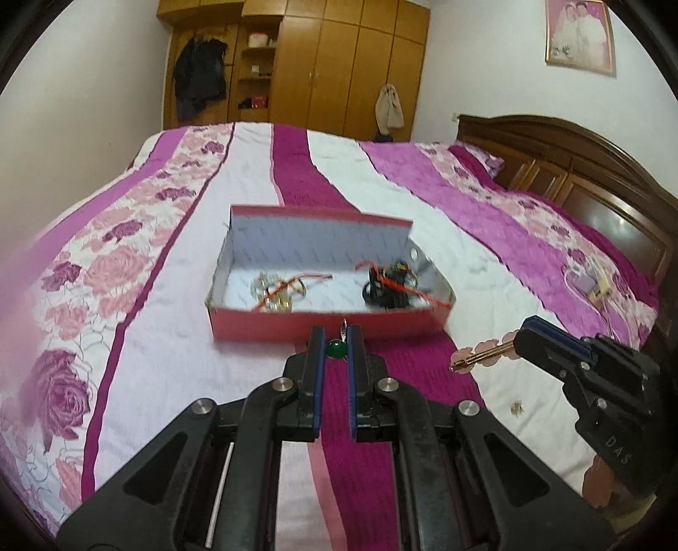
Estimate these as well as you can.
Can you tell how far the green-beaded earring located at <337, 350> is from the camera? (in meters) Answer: 0.113 m.
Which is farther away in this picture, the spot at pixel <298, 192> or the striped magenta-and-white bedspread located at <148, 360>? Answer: The spot at pixel <298, 192>.
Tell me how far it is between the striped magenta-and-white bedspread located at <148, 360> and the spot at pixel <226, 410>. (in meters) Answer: 0.196 m.
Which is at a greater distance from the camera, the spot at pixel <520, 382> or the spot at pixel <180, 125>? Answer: The spot at pixel <180, 125>.
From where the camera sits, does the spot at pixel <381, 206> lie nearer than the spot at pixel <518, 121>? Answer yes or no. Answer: Yes.
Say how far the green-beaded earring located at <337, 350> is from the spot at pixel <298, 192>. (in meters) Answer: 0.593 m.
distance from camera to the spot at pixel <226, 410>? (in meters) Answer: 0.070 m.
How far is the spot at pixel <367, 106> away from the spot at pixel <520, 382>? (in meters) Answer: 2.809 m.
